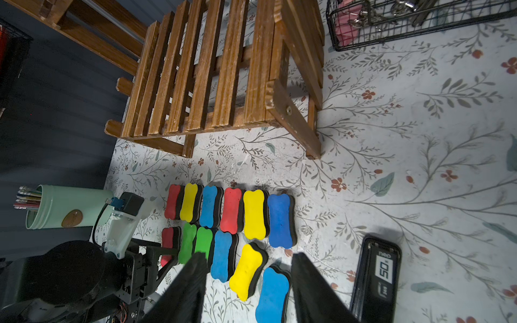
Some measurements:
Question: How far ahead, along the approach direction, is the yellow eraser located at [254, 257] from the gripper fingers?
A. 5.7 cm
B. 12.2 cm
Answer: B

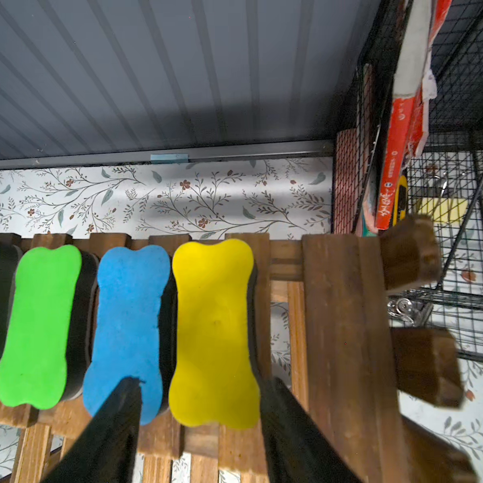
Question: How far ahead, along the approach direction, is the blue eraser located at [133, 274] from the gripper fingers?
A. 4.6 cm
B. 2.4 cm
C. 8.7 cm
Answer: A

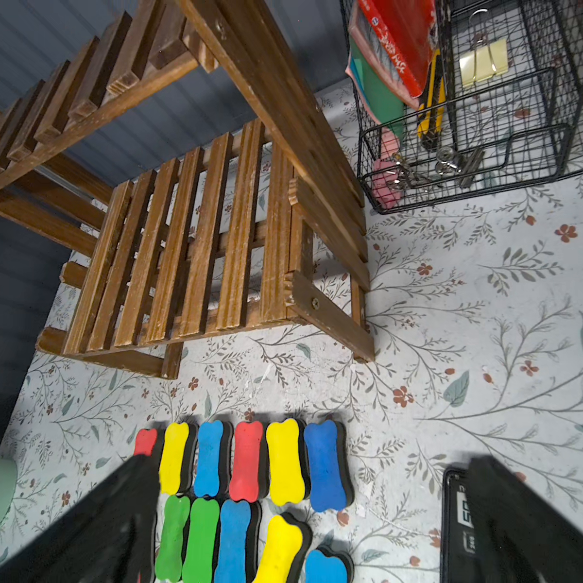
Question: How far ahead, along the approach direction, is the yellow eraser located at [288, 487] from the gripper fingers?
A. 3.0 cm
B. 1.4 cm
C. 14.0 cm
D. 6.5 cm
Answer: C

